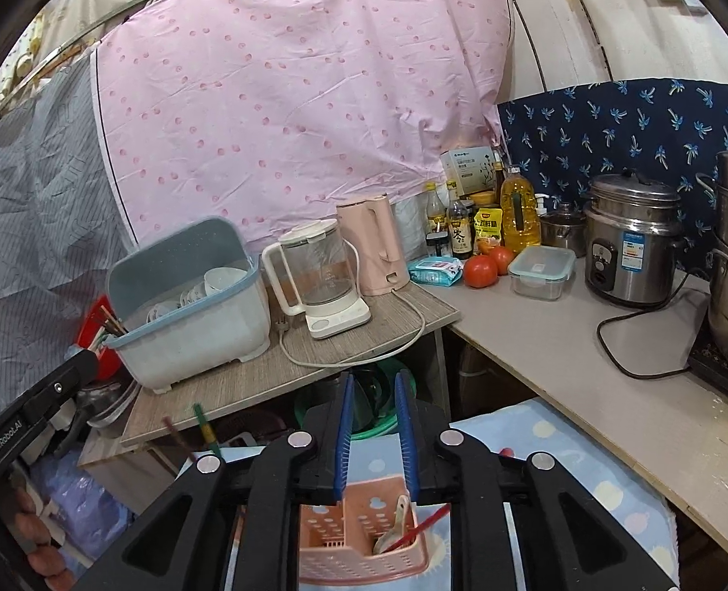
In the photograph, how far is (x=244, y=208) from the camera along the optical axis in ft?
2.441

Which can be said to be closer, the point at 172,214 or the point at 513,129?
the point at 172,214

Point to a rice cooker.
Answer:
(631,238)

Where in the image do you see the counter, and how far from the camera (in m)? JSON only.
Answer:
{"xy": [589, 369], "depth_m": 0.374}

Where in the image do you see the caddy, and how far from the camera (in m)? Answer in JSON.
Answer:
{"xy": [342, 558], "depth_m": 0.177}

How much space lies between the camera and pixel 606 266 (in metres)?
0.461

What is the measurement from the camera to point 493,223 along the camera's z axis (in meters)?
0.800

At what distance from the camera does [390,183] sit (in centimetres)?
88.4

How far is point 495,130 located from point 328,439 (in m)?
1.186

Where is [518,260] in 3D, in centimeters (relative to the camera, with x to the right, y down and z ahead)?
(36.8, -8.8, 64.8)

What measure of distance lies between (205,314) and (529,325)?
637 mm

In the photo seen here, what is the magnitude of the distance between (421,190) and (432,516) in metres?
0.929

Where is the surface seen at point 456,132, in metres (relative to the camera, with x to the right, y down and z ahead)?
(0.317, -0.578, 0.907)

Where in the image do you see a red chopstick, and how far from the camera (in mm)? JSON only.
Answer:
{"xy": [420, 526], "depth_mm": 186}

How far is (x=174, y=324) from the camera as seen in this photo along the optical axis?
0.510 m

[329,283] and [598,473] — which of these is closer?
[598,473]

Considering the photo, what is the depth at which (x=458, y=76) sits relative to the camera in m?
0.763

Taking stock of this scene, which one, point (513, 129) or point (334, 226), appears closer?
point (334, 226)

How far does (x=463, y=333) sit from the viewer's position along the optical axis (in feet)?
1.880

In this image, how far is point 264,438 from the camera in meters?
0.762

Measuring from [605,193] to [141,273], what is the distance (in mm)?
1082
